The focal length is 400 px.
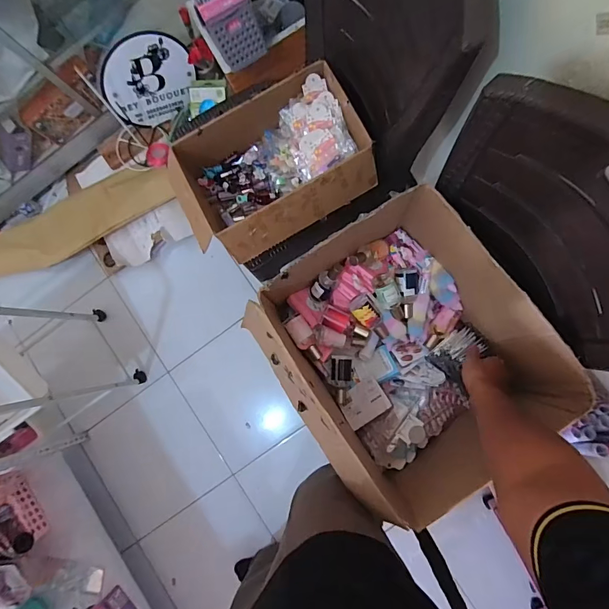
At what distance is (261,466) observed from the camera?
1890mm

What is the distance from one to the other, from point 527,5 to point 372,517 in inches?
29.26

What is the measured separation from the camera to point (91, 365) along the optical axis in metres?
1.38

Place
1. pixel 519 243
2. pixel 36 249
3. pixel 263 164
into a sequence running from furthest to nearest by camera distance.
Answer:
pixel 36 249
pixel 263 164
pixel 519 243

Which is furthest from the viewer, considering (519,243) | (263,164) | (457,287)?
(263,164)

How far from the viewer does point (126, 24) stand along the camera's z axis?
1210mm

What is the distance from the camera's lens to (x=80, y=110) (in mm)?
1235

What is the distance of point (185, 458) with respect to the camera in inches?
54.20

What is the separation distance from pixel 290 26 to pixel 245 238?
0.70 metres

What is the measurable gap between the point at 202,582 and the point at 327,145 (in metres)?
1.36

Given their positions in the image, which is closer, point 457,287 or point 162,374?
point 457,287

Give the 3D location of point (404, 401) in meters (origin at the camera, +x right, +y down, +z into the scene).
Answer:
(0.189, 0.184, 0.746)

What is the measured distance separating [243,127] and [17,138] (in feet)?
2.79

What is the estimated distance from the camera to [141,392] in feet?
4.34

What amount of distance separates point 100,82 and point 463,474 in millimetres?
1345

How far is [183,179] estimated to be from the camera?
0.73 metres

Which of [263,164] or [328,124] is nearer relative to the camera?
[328,124]

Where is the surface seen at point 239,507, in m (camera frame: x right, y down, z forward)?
(-0.220, 0.685, 1.334)

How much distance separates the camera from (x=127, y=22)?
120.9cm

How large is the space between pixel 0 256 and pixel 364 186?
54.81 inches

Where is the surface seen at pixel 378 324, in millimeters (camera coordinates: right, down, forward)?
(138, 36, 734)

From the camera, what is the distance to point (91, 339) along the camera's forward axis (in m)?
1.35
